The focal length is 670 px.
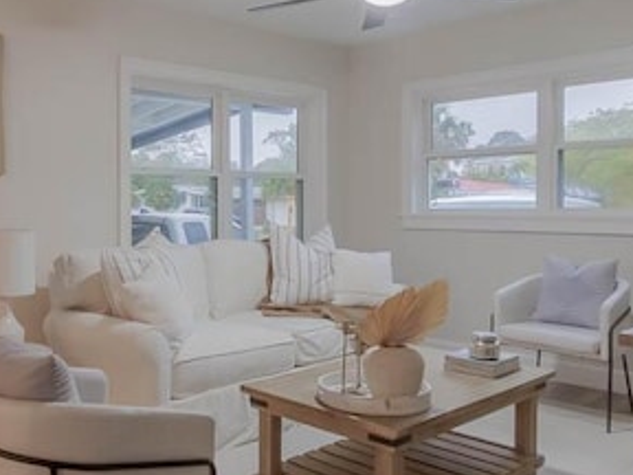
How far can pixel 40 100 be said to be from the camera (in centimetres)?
363

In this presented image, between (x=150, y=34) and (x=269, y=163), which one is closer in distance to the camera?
(x=150, y=34)

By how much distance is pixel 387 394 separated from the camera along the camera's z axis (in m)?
2.51

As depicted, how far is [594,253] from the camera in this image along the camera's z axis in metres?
4.71

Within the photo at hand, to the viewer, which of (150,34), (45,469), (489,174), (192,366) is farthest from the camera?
(489,174)

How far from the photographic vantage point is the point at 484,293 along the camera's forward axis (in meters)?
5.13

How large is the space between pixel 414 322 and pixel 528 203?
2880mm

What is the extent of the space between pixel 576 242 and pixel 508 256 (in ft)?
1.46

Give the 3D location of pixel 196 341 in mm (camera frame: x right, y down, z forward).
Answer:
(-595, 502, 3286)

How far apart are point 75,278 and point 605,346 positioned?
2.78m

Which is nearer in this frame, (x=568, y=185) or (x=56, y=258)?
(x=56, y=258)

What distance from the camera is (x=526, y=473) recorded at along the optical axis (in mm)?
3074

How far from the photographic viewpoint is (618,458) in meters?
3.44

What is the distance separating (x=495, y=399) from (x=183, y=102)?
2913 millimetres

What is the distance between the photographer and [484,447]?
322cm

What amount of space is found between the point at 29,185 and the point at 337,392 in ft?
7.03

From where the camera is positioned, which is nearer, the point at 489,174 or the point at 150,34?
the point at 150,34

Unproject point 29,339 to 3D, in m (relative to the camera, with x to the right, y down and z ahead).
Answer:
(-1.62, 0.58, 3.64)

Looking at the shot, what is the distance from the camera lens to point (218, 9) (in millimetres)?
4393

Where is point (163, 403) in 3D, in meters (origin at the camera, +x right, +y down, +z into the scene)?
(-0.69, 0.73, 2.99)

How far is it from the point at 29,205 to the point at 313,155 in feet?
8.37

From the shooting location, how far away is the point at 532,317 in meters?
4.52

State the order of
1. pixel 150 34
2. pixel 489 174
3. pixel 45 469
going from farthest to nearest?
pixel 489 174, pixel 150 34, pixel 45 469
